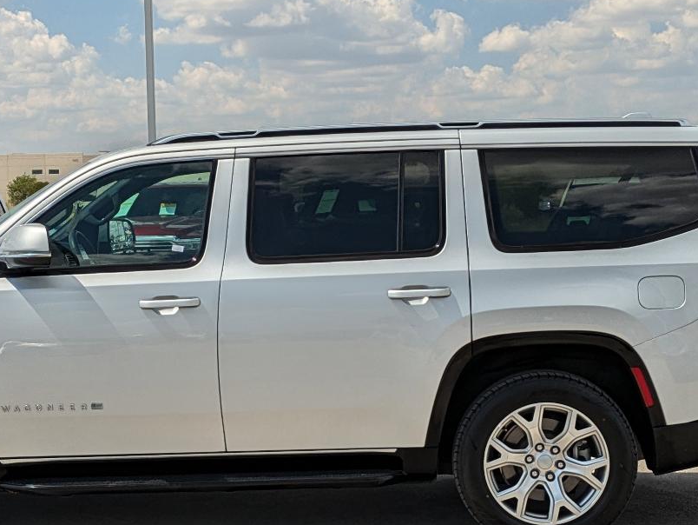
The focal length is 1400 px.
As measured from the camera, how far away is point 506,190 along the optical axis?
6693 millimetres

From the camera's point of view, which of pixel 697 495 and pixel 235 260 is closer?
pixel 235 260

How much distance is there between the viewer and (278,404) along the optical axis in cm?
648

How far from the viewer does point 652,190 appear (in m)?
6.74

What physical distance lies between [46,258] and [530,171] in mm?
2310

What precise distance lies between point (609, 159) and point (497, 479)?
160cm

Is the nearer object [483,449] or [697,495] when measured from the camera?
[483,449]

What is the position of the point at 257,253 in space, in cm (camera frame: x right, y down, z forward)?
(-43, -4, 655)

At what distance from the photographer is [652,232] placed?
6.68 metres

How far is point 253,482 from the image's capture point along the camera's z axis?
6.42 meters

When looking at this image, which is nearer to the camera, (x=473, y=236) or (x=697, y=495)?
(x=473, y=236)

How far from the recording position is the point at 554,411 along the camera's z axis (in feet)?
21.5

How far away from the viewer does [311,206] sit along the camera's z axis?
6612 millimetres

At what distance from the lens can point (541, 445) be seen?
258 inches

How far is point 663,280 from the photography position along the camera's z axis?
6.59 m

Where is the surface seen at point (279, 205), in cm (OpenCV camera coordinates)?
(-33, -27, 661)

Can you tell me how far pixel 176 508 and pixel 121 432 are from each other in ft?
3.91

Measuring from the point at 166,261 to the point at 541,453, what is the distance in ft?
6.46

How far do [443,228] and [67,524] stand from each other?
2.50m

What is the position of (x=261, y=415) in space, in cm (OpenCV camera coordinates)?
(-41, 71, 648)

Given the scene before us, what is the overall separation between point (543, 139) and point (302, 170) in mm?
1150
